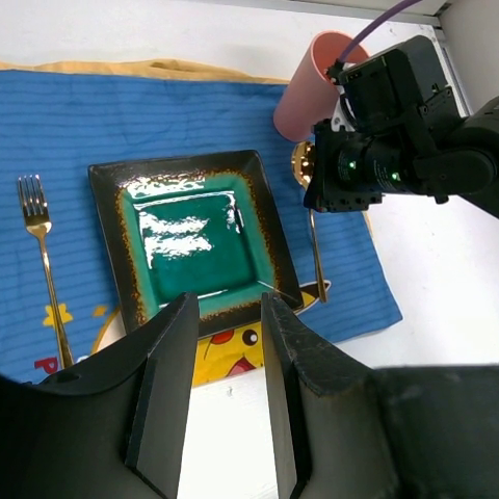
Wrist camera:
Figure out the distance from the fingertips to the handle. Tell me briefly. The gap between the jaw tips and the handle is about 38.8 centimetres.
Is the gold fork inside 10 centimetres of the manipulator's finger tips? Nope
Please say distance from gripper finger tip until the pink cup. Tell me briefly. The gap between the jaw tips and the pink cup is about 38.5 centimetres.
